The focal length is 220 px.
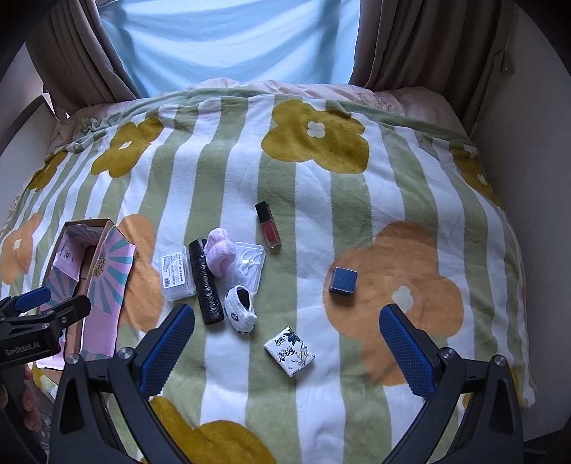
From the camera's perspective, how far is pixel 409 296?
1.084 ft

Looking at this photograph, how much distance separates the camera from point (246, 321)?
0.299 m

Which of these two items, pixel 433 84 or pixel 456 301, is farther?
pixel 433 84

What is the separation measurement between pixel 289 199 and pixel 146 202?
1.071 ft

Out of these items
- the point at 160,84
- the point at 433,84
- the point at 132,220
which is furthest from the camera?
the point at 160,84

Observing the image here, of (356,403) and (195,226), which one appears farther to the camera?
(195,226)

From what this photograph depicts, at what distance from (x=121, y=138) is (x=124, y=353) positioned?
76.8 centimetres

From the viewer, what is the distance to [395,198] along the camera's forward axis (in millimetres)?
368

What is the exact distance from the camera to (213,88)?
52.8cm

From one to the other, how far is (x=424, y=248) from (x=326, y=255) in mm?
195

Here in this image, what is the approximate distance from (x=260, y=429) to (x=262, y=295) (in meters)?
0.217

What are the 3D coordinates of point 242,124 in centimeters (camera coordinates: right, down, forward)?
(-11.2, -30.9, 50.0)

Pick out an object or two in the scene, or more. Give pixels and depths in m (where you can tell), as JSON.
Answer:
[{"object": "green-striped flowered blanket", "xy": [410, 200], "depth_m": 0.359}, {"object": "printed tissue pack", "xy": [289, 352], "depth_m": 0.288}, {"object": "clear floss-pick case", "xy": [249, 266]}, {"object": "light blue drape", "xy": [231, 39]}]

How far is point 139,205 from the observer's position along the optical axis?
0.415m

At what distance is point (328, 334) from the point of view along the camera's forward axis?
0.318 meters

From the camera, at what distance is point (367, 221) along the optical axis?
0.375 metres

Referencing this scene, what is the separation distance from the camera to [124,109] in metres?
0.589

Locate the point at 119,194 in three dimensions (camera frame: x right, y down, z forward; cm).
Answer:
(-41.8, -12.3, 41.9)
